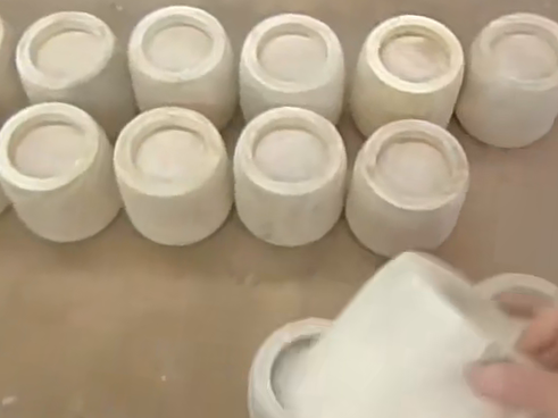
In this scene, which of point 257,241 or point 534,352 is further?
point 257,241

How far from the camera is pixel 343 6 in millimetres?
1034

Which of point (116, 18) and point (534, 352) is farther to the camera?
point (116, 18)

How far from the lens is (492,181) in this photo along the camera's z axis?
954 mm

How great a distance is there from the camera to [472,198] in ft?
3.131

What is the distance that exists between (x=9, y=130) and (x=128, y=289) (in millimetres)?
229

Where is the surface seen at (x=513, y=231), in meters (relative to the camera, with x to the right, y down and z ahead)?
(0.307, 0.029, 0.939)

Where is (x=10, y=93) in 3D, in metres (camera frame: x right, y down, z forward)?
(-0.332, -0.143, 0.892)

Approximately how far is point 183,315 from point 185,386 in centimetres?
8.3

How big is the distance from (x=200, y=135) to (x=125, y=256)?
0.176 m

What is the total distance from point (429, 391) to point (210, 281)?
0.485 meters

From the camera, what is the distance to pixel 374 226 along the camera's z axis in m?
0.831

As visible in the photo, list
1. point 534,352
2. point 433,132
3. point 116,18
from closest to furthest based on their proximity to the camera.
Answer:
point 534,352
point 433,132
point 116,18

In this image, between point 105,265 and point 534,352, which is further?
point 105,265

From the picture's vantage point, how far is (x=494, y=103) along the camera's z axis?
0.871 metres

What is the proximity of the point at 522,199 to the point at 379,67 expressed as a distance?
271mm

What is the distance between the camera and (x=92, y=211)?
83.9cm

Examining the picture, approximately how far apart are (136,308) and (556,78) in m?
0.565

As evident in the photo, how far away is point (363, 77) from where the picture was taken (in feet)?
2.846

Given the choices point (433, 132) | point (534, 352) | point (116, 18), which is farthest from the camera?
point (116, 18)

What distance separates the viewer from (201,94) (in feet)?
2.861

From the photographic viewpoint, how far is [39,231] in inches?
33.61

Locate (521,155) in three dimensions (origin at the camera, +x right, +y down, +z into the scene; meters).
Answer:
(0.323, -0.072, 0.958)
